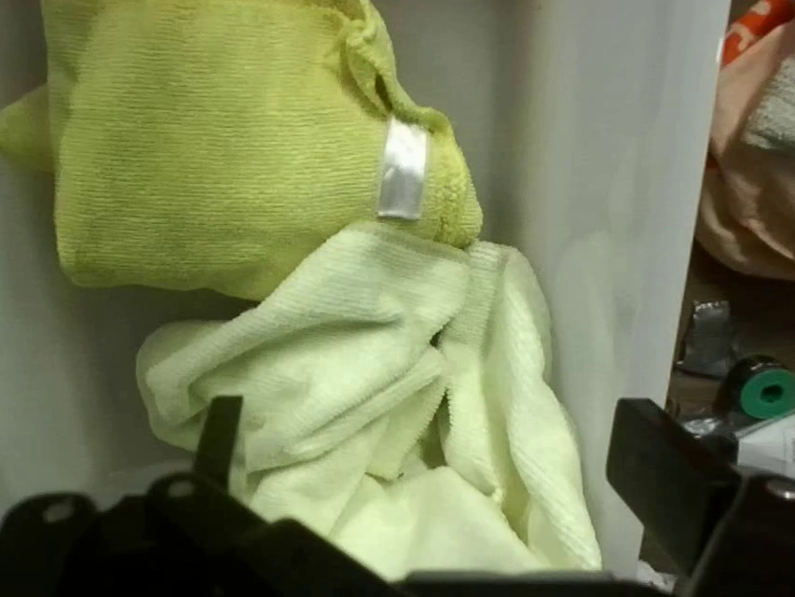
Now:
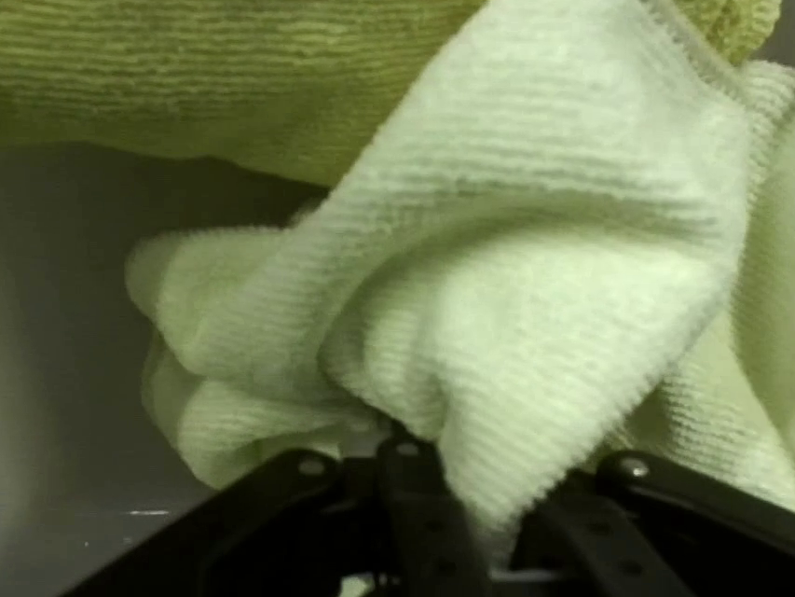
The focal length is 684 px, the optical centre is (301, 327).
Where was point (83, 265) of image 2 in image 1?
[135, 332]
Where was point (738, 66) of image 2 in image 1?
[461, 247]
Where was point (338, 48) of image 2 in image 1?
[259, 253]
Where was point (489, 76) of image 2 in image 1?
[317, 273]
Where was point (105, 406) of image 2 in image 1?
[145, 411]
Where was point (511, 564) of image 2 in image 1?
on the gripper
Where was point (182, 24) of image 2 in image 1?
[190, 246]
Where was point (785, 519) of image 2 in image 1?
on the gripper
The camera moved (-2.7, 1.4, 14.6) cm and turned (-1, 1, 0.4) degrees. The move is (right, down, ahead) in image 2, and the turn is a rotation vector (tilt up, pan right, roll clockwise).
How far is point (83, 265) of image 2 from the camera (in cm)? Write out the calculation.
Match in image 1: (135, 332)
Lens distortion: small
Without the rotation = (135, 332) rotated by (1, -1, -0.4) degrees = (122, 321)
Parallax in y = 321 - 265 = 56 px
Pixels from centre = 321 - 327 = -6 px
Depth = (focal length * move down - pixels from centre * move ahead) / parallax = (684 * 1.4 - (-6) * 14.6) / 56 = (957.6 - (-87.6)) / 56 = 1045.2 / 56 = 18.7 cm
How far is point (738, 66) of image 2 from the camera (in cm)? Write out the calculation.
Match in image 1: (461, 247)
Lens distortion: small
Without the rotation = (461, 247) rotated by (1, -1, -0.4) degrees = (448, 234)
Parallax in x = 448 - 738 = -290 px
Pixels from centre = 448 - 301 = 147 px
Depth = (focal length * move right - pixels from centre * move ahead) / parallax = (684 * (-2.7) - 147 * 14.6) / (-290) = (-1846.8 - 2146.2) / (-290) = -3993 / (-290) = 13.8 cm
